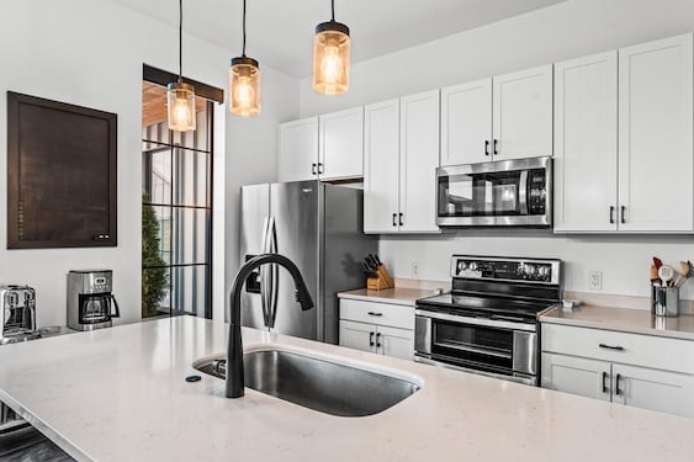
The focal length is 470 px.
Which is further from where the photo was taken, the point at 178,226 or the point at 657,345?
the point at 178,226

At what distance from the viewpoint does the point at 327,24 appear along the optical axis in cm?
131

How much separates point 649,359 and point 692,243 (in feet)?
2.76

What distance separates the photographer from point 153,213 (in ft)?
11.2

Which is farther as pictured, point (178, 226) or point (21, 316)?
point (178, 226)

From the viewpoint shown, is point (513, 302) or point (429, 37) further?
point (429, 37)

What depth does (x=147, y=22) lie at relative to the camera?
3261 millimetres

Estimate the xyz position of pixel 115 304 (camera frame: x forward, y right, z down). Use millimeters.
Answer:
(2718, -1342, 429)

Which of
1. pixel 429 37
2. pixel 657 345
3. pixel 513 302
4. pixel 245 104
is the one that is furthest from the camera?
pixel 429 37

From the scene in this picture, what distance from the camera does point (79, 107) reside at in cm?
287

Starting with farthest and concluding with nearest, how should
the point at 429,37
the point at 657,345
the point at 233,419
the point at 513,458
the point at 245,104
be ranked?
1. the point at 429,37
2. the point at 657,345
3. the point at 245,104
4. the point at 233,419
5. the point at 513,458

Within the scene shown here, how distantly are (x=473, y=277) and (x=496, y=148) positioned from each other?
91 cm

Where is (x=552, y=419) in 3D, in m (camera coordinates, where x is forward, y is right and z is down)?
(1.09, 0.48, 0.44)

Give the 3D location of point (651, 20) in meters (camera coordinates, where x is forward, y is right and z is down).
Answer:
(2.77, 1.79, -1.24)

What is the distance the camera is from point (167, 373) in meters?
1.47

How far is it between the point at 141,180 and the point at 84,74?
2.35 feet

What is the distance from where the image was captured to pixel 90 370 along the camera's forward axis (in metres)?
1.50

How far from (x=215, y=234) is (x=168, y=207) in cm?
45

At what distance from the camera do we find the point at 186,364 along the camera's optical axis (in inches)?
62.4

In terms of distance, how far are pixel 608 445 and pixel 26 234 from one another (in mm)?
2871

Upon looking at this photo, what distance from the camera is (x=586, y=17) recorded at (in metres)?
2.99

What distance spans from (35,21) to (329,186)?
199 centimetres

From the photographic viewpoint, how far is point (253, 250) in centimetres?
371
